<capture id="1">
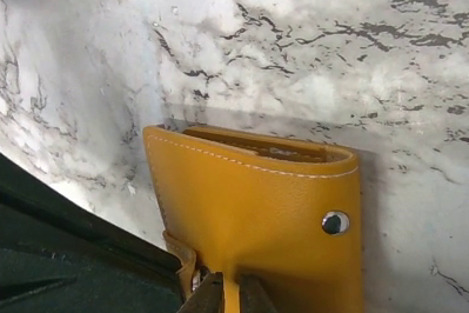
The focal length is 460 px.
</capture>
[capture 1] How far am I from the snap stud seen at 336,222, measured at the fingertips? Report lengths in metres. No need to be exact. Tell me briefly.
Straight-line range from the fingertips to the snap stud seen at 336,222: 0.05 meters.
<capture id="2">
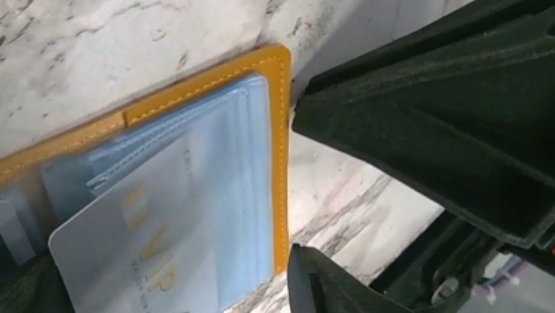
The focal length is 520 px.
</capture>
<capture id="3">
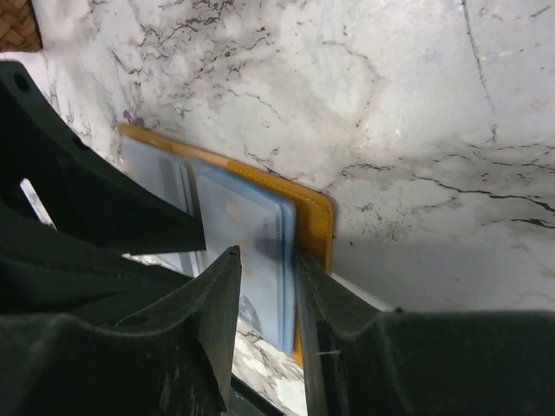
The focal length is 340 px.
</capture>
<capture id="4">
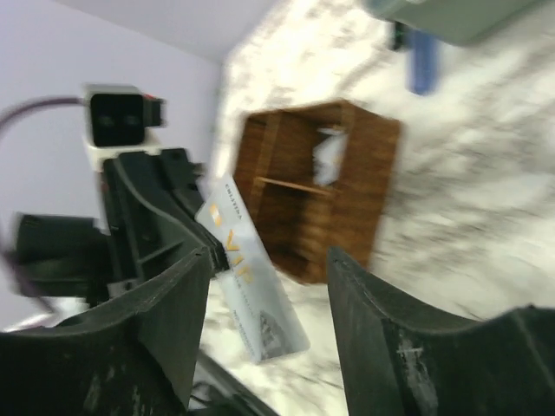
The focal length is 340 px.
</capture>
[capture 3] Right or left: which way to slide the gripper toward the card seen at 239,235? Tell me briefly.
With the gripper as reference, the card seen at 239,235 sits to the left.
